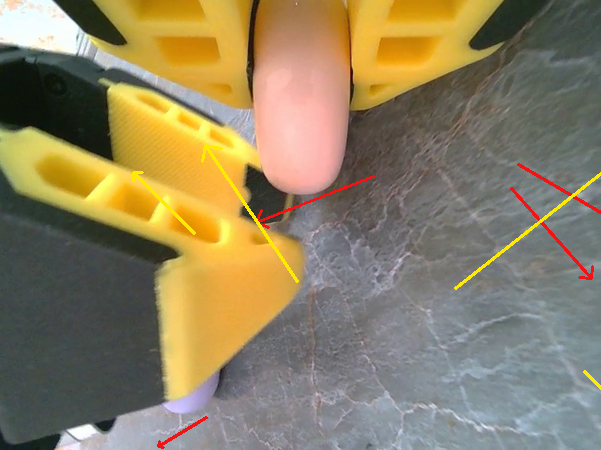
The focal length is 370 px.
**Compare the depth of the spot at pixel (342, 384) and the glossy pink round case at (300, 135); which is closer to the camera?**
the glossy pink round case at (300, 135)

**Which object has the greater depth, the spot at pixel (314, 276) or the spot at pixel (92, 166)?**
the spot at pixel (314, 276)

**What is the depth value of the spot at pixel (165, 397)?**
2.9 inches

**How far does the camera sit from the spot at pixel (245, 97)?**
3.2 inches

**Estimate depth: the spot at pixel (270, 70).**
2.7 inches

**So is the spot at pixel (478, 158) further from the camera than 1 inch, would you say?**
yes

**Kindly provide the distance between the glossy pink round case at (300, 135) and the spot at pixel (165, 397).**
2.3 inches

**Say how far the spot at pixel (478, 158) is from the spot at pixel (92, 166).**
3.1 inches

